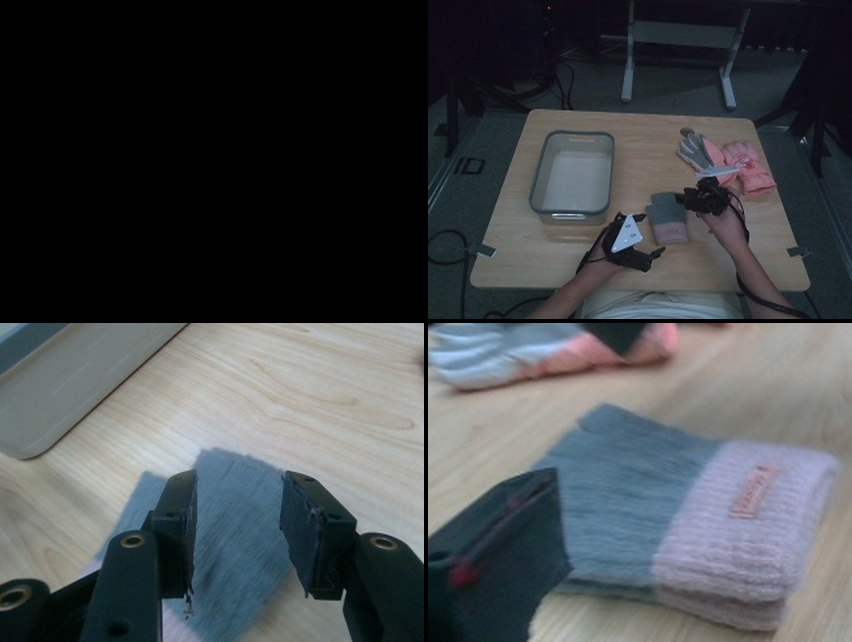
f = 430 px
Input: Quick one: how much further out is pixel (741, 386) than pixel (534, 525), in cm? Answer in JSON.
Output: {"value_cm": 21.0}
Input: Quick one: how much further out is pixel (747, 362) than the pink cuff at (743, 525), in cm? Answer in JSON.
Output: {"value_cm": 16.5}
Input: Quick one: how much further out is pixel (692, 390) than pixel (544, 566), in cm? Answer in JSON.
Output: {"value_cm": 21.4}
